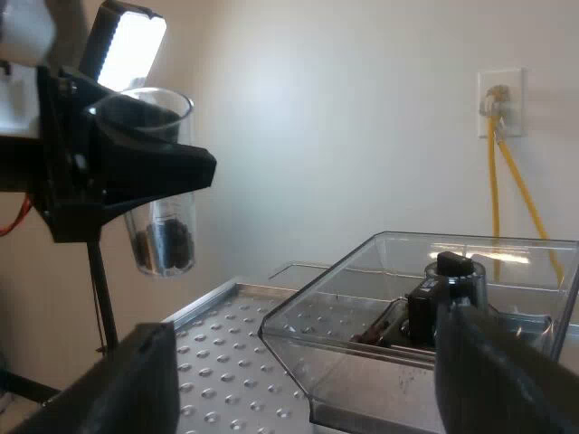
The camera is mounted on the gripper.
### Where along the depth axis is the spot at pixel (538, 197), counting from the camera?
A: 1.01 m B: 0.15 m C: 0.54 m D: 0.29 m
A

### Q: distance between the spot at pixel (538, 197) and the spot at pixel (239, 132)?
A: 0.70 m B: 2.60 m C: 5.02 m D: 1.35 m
A

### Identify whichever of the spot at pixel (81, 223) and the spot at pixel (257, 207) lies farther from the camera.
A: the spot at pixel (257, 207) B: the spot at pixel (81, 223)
A

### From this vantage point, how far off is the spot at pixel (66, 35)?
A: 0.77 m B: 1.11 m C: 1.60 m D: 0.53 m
C

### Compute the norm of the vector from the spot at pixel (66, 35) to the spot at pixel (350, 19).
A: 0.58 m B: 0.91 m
B

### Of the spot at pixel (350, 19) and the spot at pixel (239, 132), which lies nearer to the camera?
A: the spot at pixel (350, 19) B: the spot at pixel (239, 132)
A

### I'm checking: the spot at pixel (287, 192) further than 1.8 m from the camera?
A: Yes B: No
B

